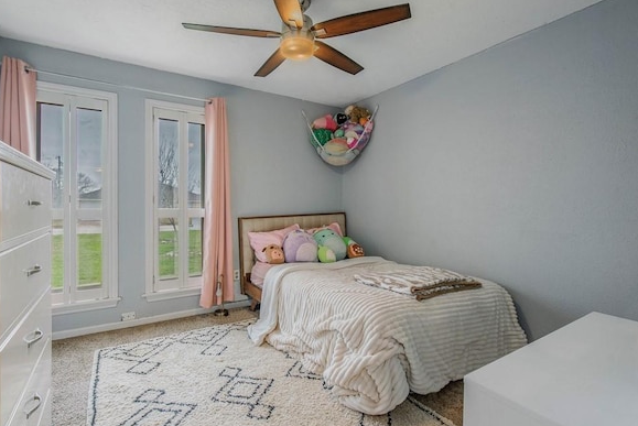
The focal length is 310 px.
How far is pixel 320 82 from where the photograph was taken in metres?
3.30

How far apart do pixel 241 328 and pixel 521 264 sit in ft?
8.04

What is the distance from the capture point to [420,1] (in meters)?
1.99

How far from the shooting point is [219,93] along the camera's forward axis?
3340 millimetres

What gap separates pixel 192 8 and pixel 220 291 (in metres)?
2.50

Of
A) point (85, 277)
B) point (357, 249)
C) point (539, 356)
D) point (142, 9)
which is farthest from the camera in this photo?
point (357, 249)

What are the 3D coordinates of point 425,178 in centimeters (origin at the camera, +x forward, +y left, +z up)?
(313, -106, 34)

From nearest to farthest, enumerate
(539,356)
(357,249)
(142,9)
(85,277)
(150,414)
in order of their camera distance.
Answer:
(539,356) < (150,414) < (142,9) < (85,277) < (357,249)

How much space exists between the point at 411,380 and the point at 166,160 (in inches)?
114

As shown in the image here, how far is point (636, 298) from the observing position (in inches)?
73.8

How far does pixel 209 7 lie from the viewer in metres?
2.03

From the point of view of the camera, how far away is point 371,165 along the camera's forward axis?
374cm

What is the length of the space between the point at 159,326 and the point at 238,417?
1669 mm

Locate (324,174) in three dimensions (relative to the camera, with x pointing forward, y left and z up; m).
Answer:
(4.11, -0.07, 0.51)

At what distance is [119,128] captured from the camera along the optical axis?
2837 mm

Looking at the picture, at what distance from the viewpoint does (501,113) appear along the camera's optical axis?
8.26 feet

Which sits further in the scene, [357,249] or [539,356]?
[357,249]

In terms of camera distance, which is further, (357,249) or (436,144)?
(357,249)

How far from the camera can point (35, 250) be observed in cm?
111

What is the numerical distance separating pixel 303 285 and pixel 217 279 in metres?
1.20

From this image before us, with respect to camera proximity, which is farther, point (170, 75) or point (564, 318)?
point (170, 75)

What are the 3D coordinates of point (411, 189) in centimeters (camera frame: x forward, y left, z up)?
(327, -96, 24)

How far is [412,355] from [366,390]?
32cm
